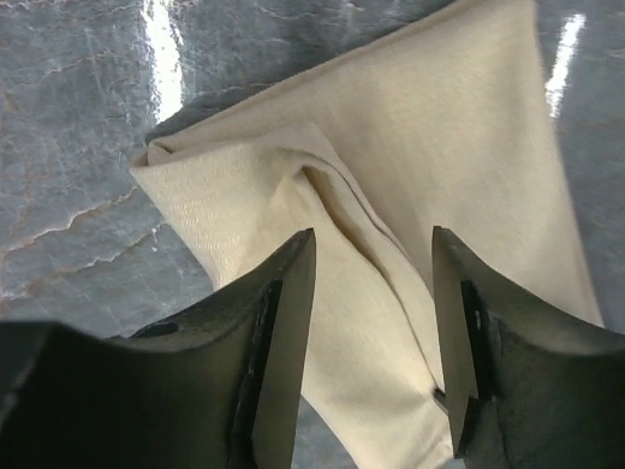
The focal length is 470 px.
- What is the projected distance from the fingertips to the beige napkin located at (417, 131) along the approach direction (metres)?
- Around 0.064m to go.
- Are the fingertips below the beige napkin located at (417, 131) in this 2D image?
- Yes.
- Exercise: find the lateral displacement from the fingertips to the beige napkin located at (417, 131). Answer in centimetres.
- 1.9cm to the right or so.
